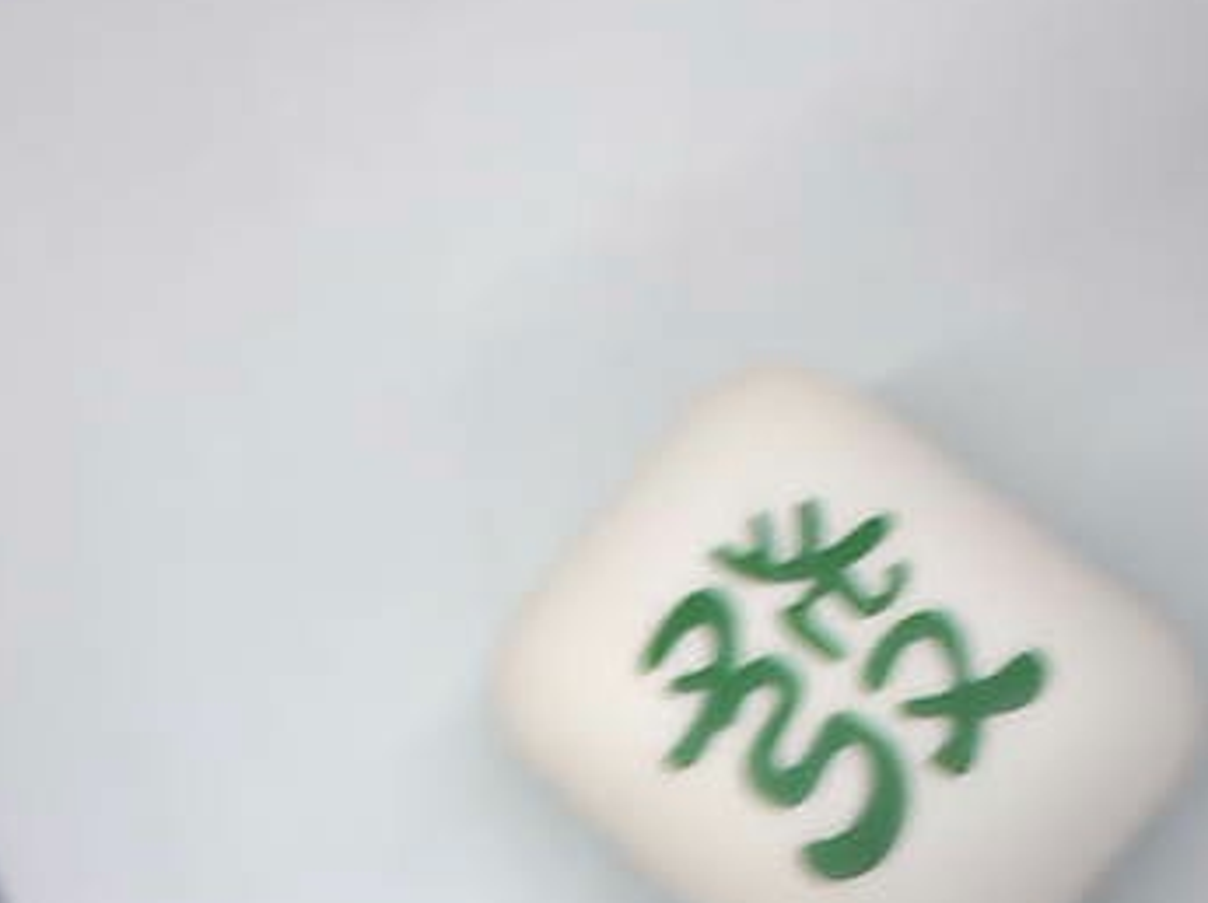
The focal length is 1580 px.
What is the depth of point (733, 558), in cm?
25.1
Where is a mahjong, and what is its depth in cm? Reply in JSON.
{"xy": [845, 701], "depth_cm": 24.2}
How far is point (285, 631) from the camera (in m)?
0.33
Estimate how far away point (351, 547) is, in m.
0.33
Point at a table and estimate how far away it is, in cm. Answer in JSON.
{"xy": [393, 173], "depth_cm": 34.5}
